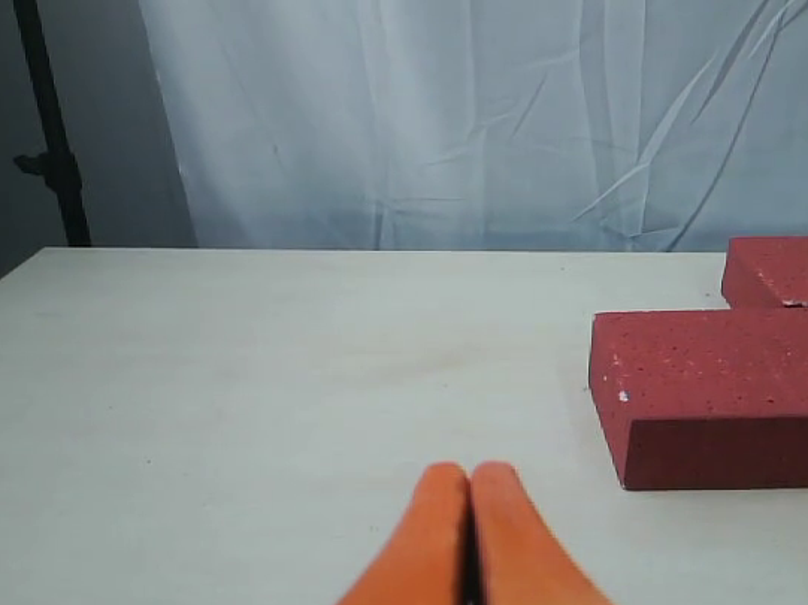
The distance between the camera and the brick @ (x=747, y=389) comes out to 40.4 centimetres.
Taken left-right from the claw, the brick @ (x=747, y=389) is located 15.5 centimetres to the right.
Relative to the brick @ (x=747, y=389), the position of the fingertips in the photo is lower.
